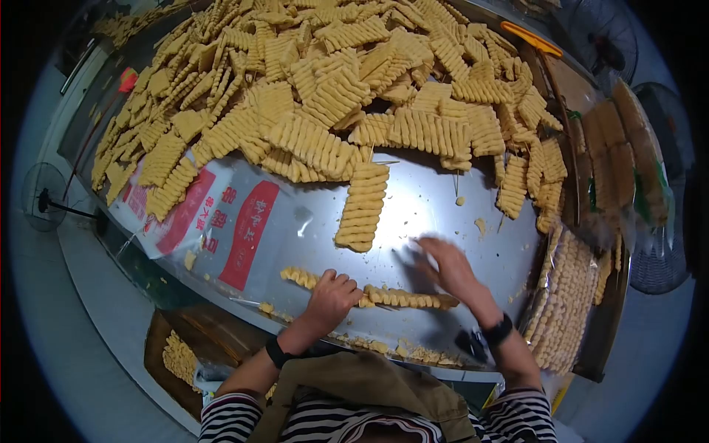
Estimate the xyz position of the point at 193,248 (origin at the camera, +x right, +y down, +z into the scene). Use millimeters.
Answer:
(-391, 65, 446)

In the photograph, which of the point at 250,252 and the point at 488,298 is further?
the point at 250,252

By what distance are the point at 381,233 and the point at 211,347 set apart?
870 millimetres

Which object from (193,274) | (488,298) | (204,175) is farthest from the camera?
(204,175)

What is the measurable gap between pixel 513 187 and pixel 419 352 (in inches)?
17.38

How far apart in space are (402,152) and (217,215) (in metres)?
0.459

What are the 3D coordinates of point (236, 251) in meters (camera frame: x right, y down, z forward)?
(-0.263, 0.066, 0.453)

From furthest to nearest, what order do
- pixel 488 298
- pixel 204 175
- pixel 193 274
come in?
pixel 204 175 > pixel 193 274 > pixel 488 298

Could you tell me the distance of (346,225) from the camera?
1.412 ft

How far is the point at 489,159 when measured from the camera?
0.490 metres

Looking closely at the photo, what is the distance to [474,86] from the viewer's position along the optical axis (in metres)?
0.431

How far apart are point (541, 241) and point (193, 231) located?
2.920 feet

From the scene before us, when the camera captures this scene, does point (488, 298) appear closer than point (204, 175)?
Yes

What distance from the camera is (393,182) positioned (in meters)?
0.476

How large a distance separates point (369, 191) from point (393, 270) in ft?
0.540

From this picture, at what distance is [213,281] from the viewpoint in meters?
0.440

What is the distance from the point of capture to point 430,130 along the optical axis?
0.416m

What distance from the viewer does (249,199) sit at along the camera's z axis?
475 mm

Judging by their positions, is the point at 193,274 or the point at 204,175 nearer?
the point at 193,274

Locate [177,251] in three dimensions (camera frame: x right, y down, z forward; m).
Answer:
(-0.431, 0.071, 0.421)

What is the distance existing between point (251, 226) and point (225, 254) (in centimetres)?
9.6

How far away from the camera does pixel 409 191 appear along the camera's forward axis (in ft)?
1.556

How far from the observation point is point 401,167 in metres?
0.483
